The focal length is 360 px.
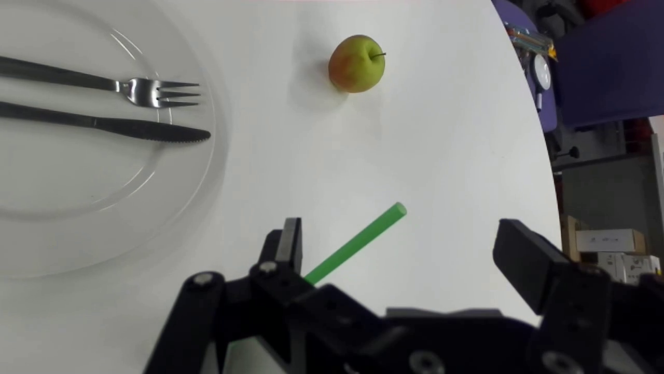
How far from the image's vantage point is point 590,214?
203.9 cm

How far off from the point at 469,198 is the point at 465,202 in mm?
15

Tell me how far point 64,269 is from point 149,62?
0.613ft

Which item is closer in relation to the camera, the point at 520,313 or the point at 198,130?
the point at 198,130

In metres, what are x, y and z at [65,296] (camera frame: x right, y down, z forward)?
(-0.202, 0.085, 0.274)

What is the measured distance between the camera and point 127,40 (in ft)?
1.026

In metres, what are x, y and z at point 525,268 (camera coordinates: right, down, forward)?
(0.076, 0.031, 0.136)

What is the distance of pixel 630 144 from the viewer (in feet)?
12.971

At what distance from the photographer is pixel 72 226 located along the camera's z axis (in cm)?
27.0

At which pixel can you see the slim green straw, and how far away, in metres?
[357, 244], 0.197 metres

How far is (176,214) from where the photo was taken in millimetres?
307

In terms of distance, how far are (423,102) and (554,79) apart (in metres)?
1.275

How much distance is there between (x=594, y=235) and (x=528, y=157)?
1.343 m

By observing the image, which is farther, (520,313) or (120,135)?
(520,313)

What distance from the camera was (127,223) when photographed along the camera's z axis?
11.35 inches

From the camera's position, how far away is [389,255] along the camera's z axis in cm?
49.1

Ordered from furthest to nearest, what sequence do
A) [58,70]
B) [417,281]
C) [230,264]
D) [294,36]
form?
[417,281] → [294,36] → [230,264] → [58,70]

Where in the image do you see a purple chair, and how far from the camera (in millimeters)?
[611,67], 1361 millimeters

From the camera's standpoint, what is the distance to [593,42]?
55.68 inches
